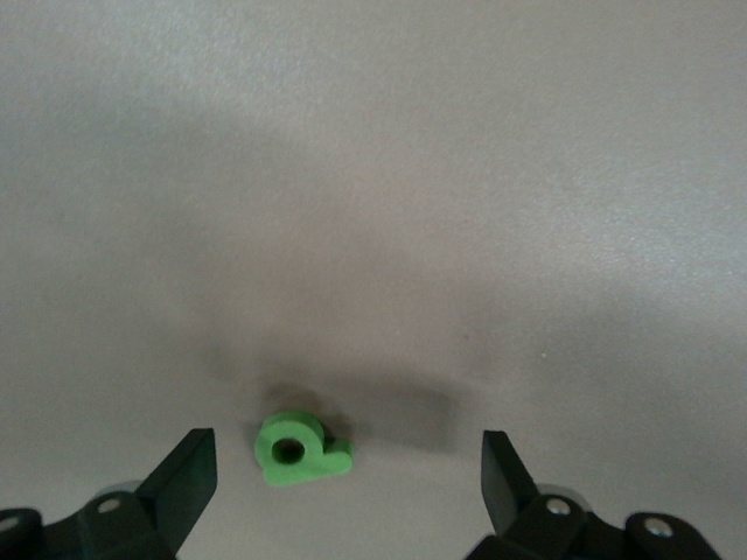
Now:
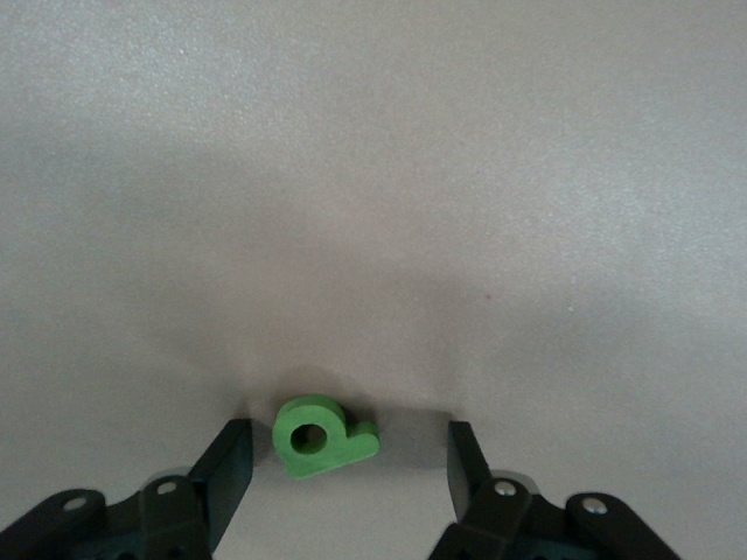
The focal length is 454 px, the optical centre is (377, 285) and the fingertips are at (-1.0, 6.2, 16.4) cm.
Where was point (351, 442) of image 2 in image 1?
[327, 458]
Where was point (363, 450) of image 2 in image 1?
[337, 466]
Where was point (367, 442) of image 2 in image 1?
[341, 460]
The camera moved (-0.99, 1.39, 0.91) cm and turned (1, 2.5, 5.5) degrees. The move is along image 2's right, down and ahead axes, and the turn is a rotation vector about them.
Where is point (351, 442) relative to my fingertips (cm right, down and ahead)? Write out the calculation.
In image 1: (327, 458)
Lens distortion: small
Without the rotation = (327, 458) rotated by (-1, -2.5, -5.5) degrees = (324, 473)
Parallax in y = 473 − 442 = 31 px
Pixels from centre = 473 − 285 = 188 px
Depth = (focal length × move down − pixels from centre × move ahead) ÷ parallax = (454 × 1.39 − 188 × 0.91) ÷ 31 = (631.06 − 171.08) ÷ 31 = 459.98 ÷ 31 = 14.8 cm
Right of the camera = (x − centre x) × depth ÷ focal length = (351 − 377) × 14.8 ÷ 454 = -0.8 cm
Down from the camera = (y − centre y) × depth ÷ focal length = (442 − 285) × 14.8 ÷ 454 = 5.1 cm
From the fingertips = (right, down, depth) − fingertips = (-0.8, 5.1, 14.8) − (-1.0, 6.2, 16.4) = (0.2, -1.1, -1.6) cm
Between the fingers? maybe
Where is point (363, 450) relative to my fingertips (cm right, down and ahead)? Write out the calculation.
In image 1: (337, 466)
Lens distortion: small
Without the rotation = (337, 466) rotated by (-1, -2.5, -5.5) degrees = (335, 480)
Parallax in y = 480 − 450 = 30 px
Pixels from centre = 480 − 285 = 195 px
Depth = (focal length × move down − pixels from centre × move ahead) ÷ parallax = (454 × 1.39 − 195 × 0.91) ÷ 30 = (631.06 − 177.45) ÷ 30 = 453.61 ÷ 30 = 15.1 cm
Right of the camera = (x − centre x) × depth ÷ focal length = (363 − 377) × 15.1 ÷ 454 = -0.5 cm
Down from the camera = (y − centre y) × depth ÷ focal length = (450 − 285) × 15.1 ÷ 454 = 5.5 cm
From the fingertips = (right, down, depth) − fingertips = (-0.5, 5.5, 15.1) − (-1.0, 6.2, 16.4) = (0.5, -0.7, -1.3) cm
Between the fingers? yes
